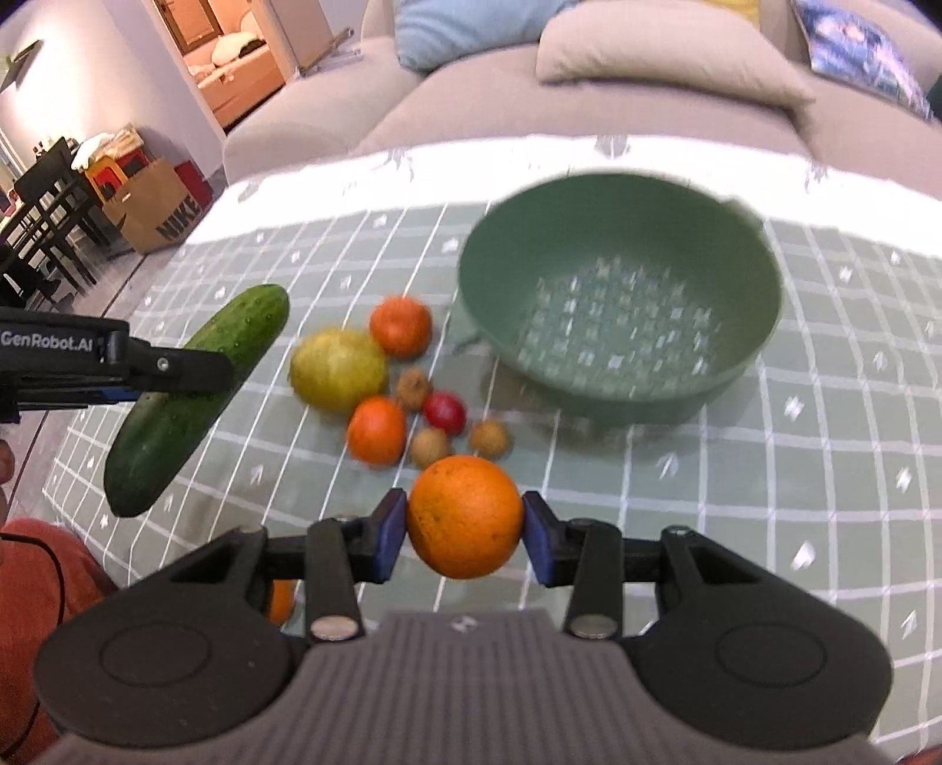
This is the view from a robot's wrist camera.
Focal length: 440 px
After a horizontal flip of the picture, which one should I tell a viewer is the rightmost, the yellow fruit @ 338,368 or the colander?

the yellow fruit

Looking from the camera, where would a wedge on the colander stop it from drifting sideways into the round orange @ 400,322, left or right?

left

